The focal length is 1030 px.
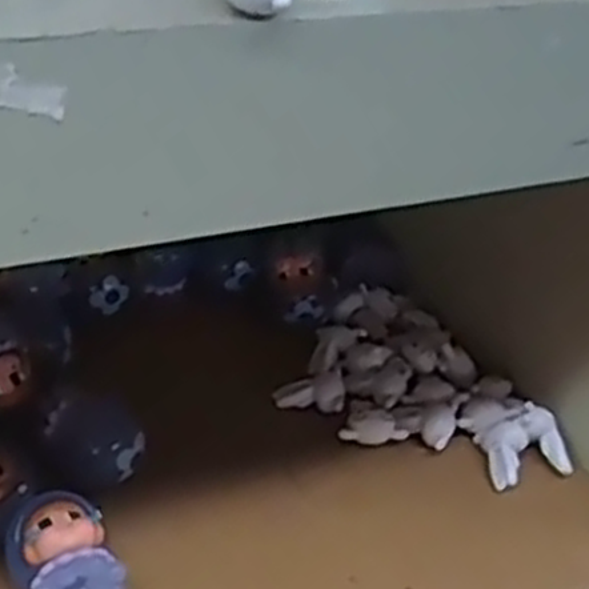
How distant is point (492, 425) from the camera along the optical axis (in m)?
0.534

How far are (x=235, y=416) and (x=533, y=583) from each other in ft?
0.544

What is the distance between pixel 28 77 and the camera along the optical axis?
9.05 inches

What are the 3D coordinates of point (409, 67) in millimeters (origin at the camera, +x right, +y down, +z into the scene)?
(32, -64, 289)

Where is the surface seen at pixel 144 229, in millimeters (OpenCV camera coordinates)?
(-40, -17, 268)

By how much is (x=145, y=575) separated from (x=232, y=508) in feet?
0.198

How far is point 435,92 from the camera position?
295 mm

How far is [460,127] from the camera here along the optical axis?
304 millimetres

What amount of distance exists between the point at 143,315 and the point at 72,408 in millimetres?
120

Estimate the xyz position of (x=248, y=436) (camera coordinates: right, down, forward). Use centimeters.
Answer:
(-2.4, 7.2, 53.1)

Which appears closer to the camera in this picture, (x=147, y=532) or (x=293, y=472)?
(x=147, y=532)

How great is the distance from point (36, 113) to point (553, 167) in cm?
16.9

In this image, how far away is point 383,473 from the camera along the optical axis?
0.511m

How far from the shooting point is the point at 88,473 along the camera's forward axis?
471 mm

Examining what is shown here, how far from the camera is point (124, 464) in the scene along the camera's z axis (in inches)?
18.44

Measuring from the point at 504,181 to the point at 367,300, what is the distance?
0.991 feet

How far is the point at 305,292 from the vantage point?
59.6cm

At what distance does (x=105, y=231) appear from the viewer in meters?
0.262

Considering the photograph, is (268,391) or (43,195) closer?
(43,195)

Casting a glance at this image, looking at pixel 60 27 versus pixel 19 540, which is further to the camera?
pixel 19 540

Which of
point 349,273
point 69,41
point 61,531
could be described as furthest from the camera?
point 349,273

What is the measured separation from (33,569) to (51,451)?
0.075 meters

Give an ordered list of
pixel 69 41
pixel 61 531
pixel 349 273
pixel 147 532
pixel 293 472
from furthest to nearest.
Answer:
pixel 349 273, pixel 293 472, pixel 147 532, pixel 61 531, pixel 69 41
